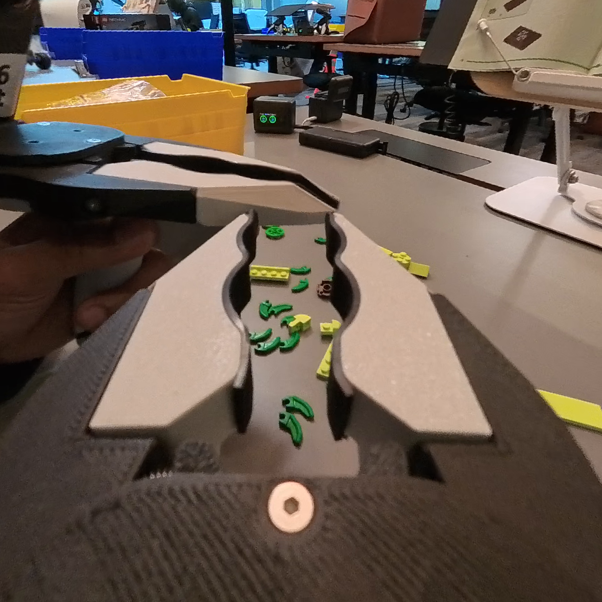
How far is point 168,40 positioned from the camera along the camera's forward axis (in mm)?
710

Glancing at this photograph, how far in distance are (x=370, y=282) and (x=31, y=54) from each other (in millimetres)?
1314

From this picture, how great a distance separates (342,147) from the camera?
0.571 m

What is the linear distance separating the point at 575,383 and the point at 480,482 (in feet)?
0.718

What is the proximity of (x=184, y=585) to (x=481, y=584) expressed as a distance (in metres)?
0.034

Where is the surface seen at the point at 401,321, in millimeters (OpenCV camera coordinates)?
(22, 4, 87)

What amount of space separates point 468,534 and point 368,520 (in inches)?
0.49

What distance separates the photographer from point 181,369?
7.5 cm

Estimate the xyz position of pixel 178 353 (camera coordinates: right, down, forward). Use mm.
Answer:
(-26, 10, 78)

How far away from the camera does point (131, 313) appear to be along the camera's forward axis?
3.40 inches

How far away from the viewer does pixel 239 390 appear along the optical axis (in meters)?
0.074

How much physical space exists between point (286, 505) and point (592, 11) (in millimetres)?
438

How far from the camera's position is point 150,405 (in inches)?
2.73

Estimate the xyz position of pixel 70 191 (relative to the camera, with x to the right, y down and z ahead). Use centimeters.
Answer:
(-8.2, -3.9, 12.6)

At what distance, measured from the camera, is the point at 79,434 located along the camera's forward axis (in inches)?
2.56

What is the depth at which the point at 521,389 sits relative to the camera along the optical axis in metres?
0.074

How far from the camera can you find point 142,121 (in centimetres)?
42.6
